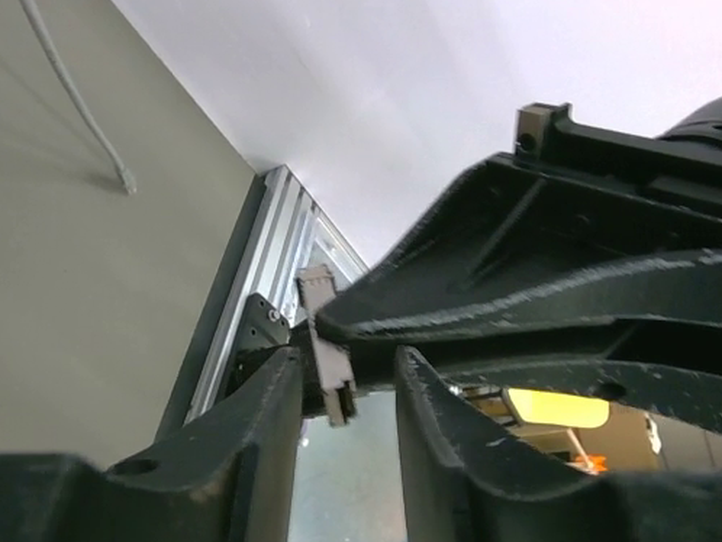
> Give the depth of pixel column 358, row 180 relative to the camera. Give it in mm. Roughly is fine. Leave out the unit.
757
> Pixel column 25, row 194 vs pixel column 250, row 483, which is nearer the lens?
pixel column 250, row 483
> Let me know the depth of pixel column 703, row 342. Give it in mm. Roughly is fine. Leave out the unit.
157
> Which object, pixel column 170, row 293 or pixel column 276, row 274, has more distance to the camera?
pixel column 276, row 274
